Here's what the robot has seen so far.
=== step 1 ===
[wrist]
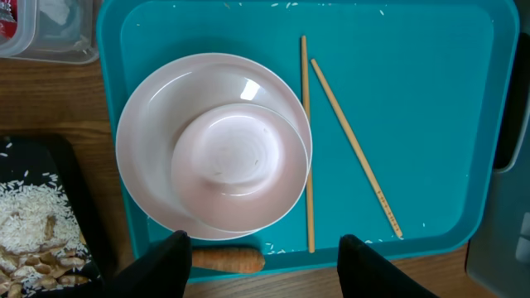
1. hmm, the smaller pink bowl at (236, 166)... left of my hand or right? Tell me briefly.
Left!
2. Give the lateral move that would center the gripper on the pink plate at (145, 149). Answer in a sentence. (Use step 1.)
It comes to 0.114 metres left.
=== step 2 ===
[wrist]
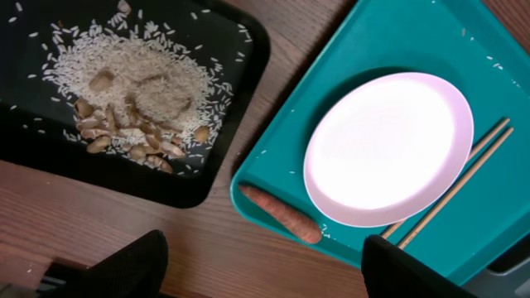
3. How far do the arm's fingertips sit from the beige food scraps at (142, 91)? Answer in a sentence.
I estimate 0.193 metres.
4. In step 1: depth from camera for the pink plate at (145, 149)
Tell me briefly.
Approximately 0.256 metres.
